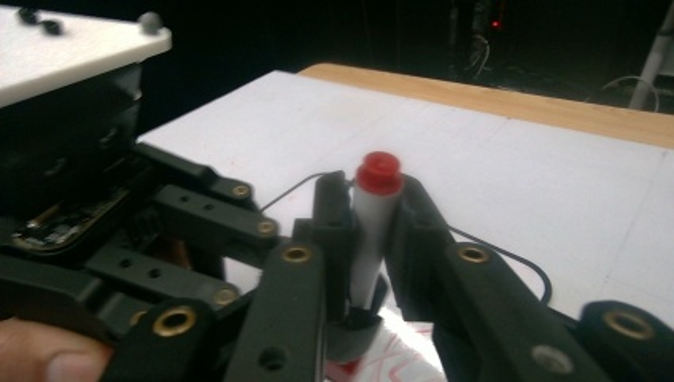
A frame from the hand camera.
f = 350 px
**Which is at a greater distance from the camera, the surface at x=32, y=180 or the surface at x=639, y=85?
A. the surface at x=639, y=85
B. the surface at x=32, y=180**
A

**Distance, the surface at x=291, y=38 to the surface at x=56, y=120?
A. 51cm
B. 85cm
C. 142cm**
C

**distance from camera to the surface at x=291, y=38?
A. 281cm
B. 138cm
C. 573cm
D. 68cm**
B

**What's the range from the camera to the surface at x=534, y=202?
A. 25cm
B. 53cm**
A

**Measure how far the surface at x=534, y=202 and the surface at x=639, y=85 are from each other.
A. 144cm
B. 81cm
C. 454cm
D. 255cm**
A

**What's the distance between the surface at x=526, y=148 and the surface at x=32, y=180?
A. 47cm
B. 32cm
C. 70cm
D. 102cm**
B

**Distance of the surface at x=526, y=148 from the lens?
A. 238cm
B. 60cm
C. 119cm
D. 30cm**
D

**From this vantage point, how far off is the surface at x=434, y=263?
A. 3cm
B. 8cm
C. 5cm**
B

